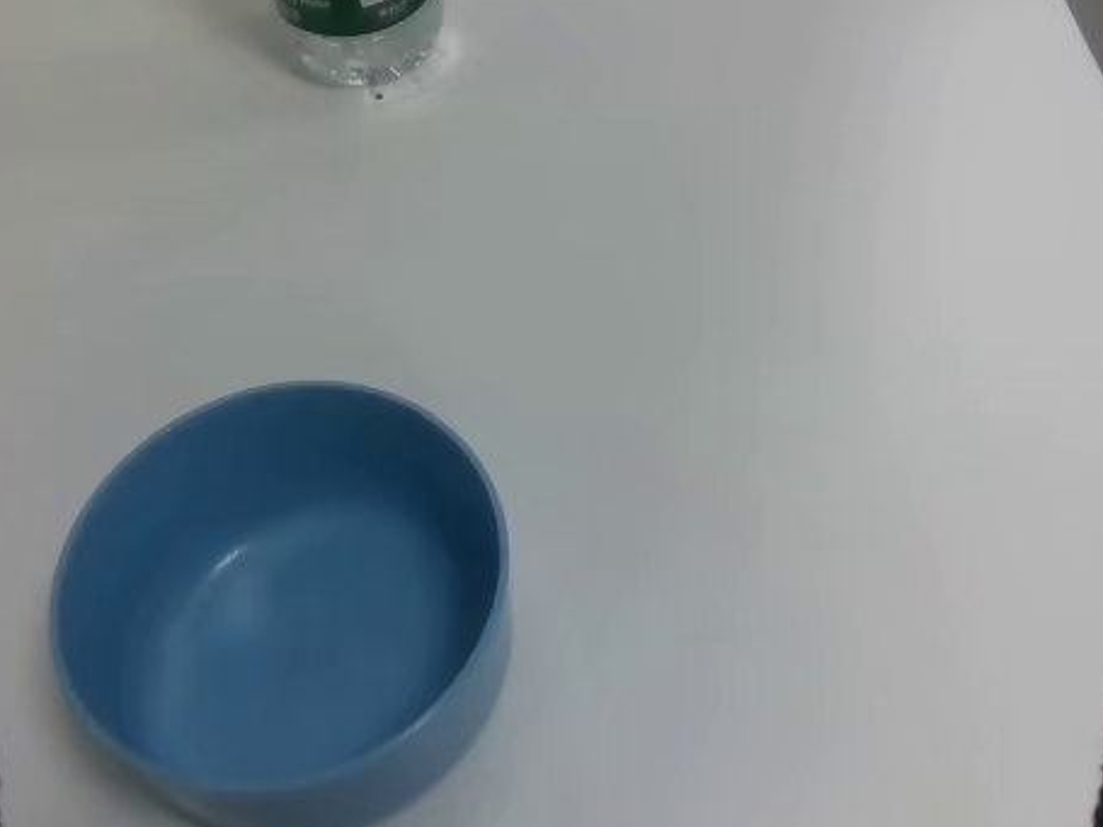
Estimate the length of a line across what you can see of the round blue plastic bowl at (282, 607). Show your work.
Actual span ~ 11.5 cm
Edge pixels: (138, 449), (451, 763)
Apparent span = sqrt((451 - 138)**2 + (763 - 449)**2) = 443 px
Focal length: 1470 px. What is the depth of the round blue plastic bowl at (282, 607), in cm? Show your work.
Distance = focal length * actual span / apparent span = 1470 * 11.5 / 443 = 38.2 cm
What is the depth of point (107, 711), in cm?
36.4
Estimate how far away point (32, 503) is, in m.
0.444
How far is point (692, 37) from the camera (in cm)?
54.4
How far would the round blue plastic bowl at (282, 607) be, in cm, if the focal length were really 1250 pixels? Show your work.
Distance = focal length * actual span / apparent span = 1250 * 11.5 / 443 = 32.4 cm
